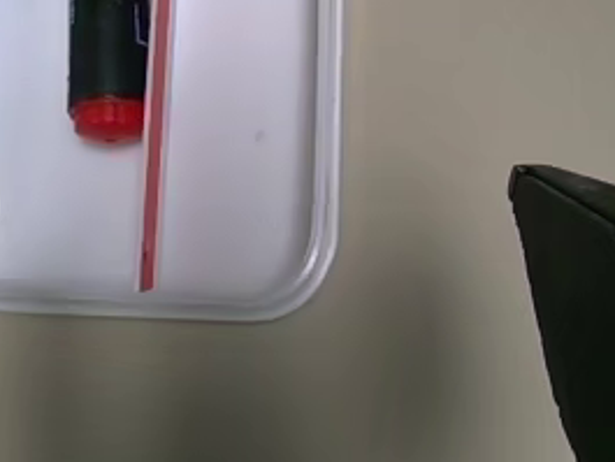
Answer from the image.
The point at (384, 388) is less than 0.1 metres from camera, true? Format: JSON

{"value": false}

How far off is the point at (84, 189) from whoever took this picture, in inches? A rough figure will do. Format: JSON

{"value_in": 8}

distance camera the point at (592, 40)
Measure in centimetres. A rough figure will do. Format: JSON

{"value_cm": 20}

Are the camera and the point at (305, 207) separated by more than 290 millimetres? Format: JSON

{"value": false}

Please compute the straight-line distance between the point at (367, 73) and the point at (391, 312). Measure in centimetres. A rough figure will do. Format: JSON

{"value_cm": 5}

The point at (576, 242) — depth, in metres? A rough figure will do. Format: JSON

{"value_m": 0.11}

